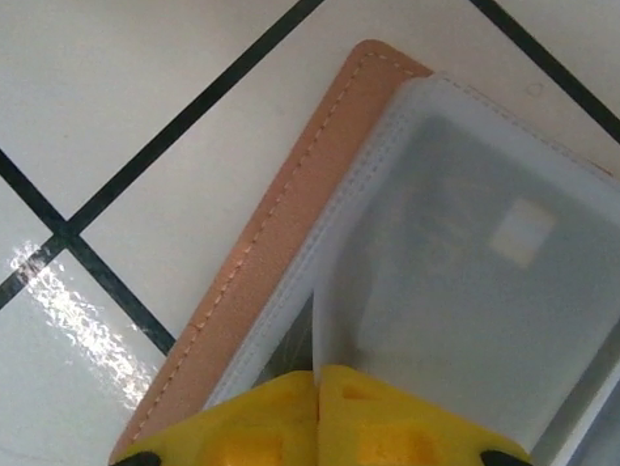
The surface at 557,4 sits eleven centimetres from the camera.
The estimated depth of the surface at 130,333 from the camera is eleven centimetres.
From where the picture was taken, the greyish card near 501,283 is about ten centimetres away.
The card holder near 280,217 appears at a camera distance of eleven centimetres.
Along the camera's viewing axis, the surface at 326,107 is eleven centimetres out.
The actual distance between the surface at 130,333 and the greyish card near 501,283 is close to eight centimetres.
